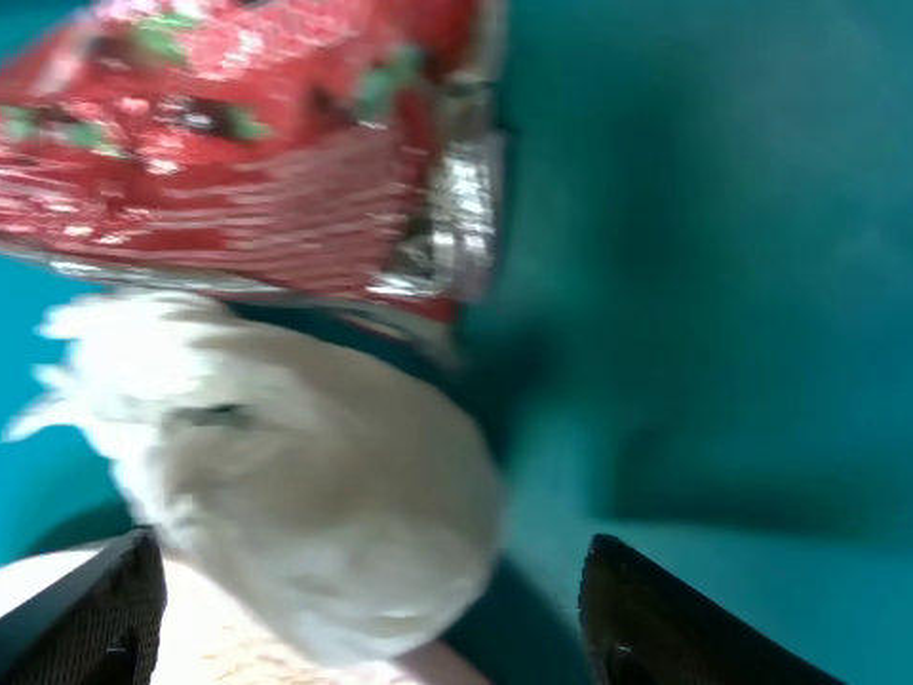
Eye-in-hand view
> If y coordinates were measured upward from the bottom edge of the photo, which of the crumpled white tissue or the red shiny wrapper would have the smaller y?
the crumpled white tissue
> If you read the image row by row starting at the top edge, which of the red shiny wrapper or the crumpled white tissue comes up first?
the red shiny wrapper
> With x growing to the right, is centre_x minus the crumpled white tissue's x less than zero?
no
> Of right or left, which half of the picture contains the crumpled white tissue?
left
> If the red shiny wrapper were dragged vertically to the bottom of the photo, would the bottom-left quarter contain it?
yes
